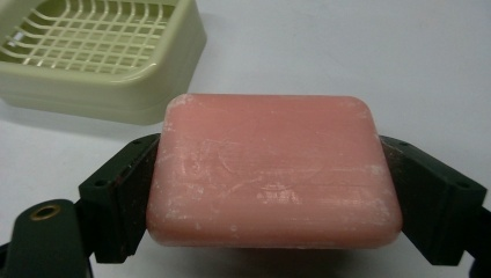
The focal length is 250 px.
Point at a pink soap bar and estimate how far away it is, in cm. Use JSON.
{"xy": [271, 175], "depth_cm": 7.3}
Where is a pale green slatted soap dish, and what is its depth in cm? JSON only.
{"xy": [100, 56], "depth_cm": 14.8}
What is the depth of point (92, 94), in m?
0.124
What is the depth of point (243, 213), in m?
0.067
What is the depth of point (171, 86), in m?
0.133
